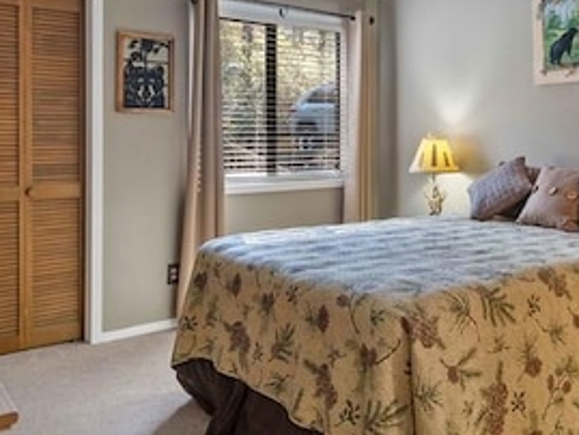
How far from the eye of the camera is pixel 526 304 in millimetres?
1953

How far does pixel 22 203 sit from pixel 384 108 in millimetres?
2431

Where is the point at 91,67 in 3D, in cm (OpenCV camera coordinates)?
(-108, -87, 391)

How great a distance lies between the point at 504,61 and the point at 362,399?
266 cm

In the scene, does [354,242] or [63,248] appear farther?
[63,248]

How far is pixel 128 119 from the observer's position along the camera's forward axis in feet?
13.2

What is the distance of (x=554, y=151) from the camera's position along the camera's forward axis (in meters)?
3.43

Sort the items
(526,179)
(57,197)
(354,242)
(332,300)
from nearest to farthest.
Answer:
(332,300), (354,242), (526,179), (57,197)

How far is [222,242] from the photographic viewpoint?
289 cm

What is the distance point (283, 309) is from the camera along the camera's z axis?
88.2 inches

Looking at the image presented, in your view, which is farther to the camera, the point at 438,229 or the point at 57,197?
the point at 57,197

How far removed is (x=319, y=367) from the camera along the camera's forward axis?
79.4 inches

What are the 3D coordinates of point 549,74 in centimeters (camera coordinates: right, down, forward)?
(149, -82, 338)

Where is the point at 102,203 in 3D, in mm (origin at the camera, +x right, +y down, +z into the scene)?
(-1019, -101, 4013)

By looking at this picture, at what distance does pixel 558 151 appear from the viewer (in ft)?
11.2

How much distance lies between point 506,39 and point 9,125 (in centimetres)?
285

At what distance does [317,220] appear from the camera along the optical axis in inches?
187

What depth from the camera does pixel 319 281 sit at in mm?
2116

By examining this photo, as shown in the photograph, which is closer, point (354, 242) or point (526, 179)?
point (354, 242)

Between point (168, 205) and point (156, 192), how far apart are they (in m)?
0.11

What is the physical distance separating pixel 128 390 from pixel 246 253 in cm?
109

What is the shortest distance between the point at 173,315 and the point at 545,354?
2.79 metres

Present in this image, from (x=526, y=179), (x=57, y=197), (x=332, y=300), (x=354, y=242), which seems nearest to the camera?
(x=332, y=300)
